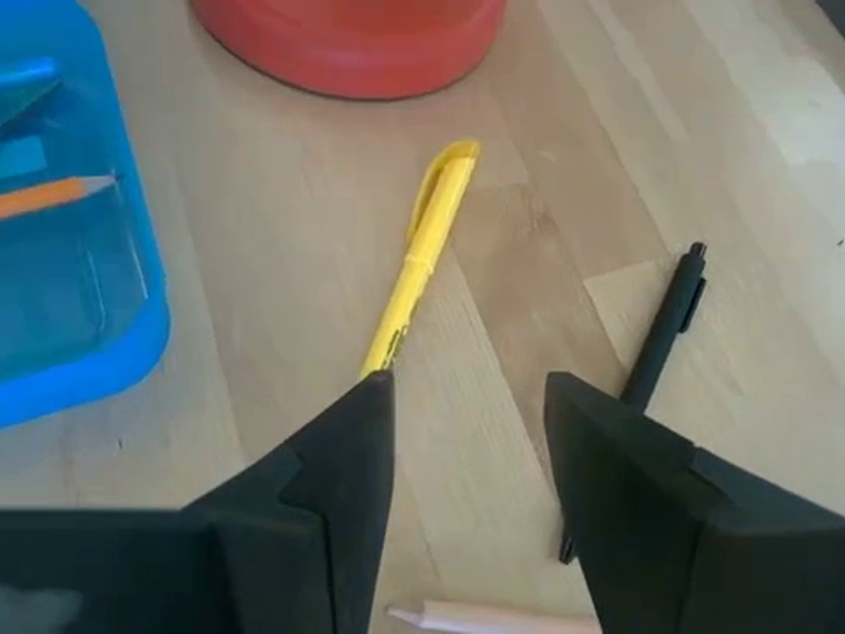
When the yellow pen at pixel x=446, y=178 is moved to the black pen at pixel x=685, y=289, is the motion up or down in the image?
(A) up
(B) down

(B) down

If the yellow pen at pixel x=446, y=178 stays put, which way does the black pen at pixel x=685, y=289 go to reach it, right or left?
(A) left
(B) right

(A) left

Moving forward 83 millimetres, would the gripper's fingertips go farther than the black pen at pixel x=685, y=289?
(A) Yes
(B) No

(B) No

